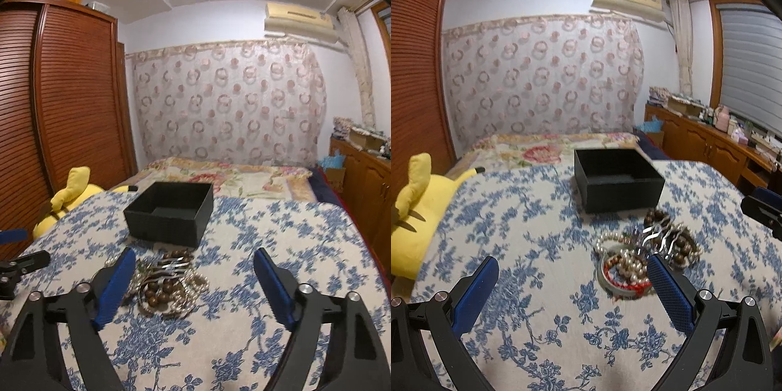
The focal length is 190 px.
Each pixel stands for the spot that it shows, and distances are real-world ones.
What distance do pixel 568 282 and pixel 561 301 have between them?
25 millimetres

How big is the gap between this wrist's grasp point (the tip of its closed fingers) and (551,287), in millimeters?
87

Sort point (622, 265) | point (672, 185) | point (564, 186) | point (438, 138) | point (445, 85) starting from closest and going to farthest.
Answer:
point (622, 265) < point (564, 186) < point (672, 185) < point (438, 138) < point (445, 85)

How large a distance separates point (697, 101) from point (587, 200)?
2020mm

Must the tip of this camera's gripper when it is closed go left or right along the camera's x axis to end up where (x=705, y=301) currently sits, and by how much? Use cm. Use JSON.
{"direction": "right", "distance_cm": 6.2}

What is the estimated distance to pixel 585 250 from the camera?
0.23 meters

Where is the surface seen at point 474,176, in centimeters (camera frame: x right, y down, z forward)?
(-26.0, -4.8, 37.3)

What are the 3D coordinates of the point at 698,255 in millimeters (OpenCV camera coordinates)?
(160, 83, 217)

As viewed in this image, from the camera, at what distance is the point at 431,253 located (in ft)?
0.64

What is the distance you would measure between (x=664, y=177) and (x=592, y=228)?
0.23 meters

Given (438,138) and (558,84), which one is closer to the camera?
(438,138)

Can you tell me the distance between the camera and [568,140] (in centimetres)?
136.8

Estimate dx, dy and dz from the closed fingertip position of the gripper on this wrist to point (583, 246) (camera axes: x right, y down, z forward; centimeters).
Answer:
(0.7, 2.5, 10.6)

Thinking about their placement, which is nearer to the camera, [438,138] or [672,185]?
[672,185]

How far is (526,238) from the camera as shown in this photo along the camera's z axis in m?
0.24

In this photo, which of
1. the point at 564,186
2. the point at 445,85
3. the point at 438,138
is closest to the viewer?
the point at 564,186

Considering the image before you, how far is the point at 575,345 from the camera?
13.3cm

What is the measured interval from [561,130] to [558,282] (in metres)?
2.12

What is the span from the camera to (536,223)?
0.866 feet

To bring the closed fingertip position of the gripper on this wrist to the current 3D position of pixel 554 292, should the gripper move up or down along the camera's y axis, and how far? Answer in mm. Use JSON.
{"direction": "down", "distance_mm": 64}

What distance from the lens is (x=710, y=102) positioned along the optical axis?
1.51 meters

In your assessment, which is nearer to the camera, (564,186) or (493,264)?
(493,264)

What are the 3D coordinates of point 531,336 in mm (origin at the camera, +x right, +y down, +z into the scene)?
(-51, 136, 136)

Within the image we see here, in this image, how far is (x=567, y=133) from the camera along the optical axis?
7.044 ft

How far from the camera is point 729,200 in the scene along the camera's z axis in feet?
1.12

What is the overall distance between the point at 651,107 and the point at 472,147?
2.02 metres

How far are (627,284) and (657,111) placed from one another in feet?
7.27
